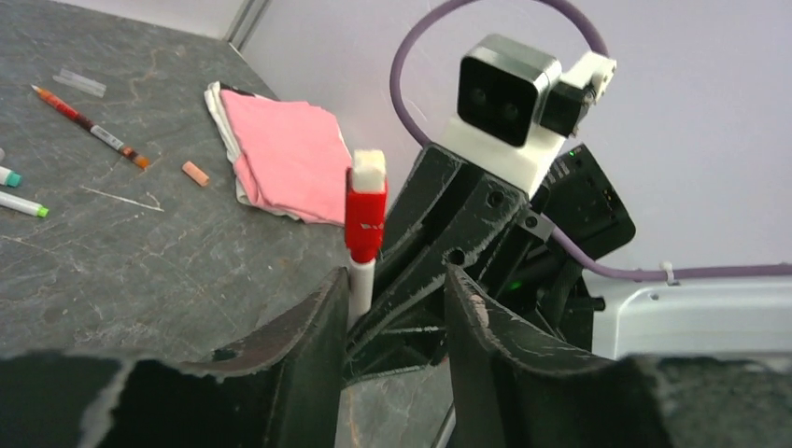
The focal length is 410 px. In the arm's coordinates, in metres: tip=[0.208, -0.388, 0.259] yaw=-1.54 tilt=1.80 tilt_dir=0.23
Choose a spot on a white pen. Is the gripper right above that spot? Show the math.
White pen: pixel (15, 203)
Going straight down, the gripper lands: below the image
Gap right in the image ≈ -0.192 m
Gap up in the image ≈ 0.154 m
Image right, in the arm's axes = (cos(yaw), sin(yaw)) = (cos(-1.54), sin(-1.54)) = (0.031, -1.000)
Image up, in the arm's axes = (-sin(yaw), cos(yaw)) = (1.000, 0.031)
Move = gap right * image right + gap up * image up = -0.192 * (0.031, -1.000) + 0.154 * (1.000, 0.031) = (0.148, 0.197) m
Goal = tip + move = (0.208, -0.388) + (0.148, 0.197) = (0.356, -0.191) m
Distance to move = sqrt(0.148^2 + 0.197^2) = 0.246 m
Lined up (within 0.02 m)? 0.246 >= 0.02, so no
